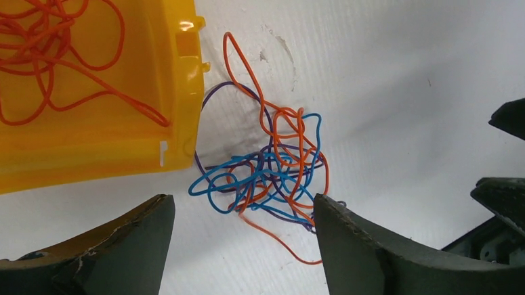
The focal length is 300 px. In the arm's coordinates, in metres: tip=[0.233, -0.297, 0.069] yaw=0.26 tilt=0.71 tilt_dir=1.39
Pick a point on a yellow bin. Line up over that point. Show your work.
Yellow bin: pixel (90, 135)
Spot straight below the gripper: (219, 176)
Gap right in the image ~ -0.067 m
Gap up in the image ~ 0.035 m
Image right, in the arm's axes = (cos(yaw), sin(yaw)) = (cos(0.26), sin(0.26)) = (0.966, 0.257)
Image up, in the arm's axes = (-sin(yaw), cos(yaw)) = (-0.257, 0.966)
Move = gap right * image right + gap up * image up = -0.067 * (0.966, 0.257) + 0.035 * (-0.257, 0.966) = (-0.074, 0.017) m
Goal = tip + move = (0.233, -0.297) + (-0.074, 0.017) = (0.159, -0.280) m
Distance to move = sqrt((-0.074)**2 + 0.017**2) = 0.076 m
Lined up to begin with (within 0.02 m)? 0.076 >= 0.02, so no
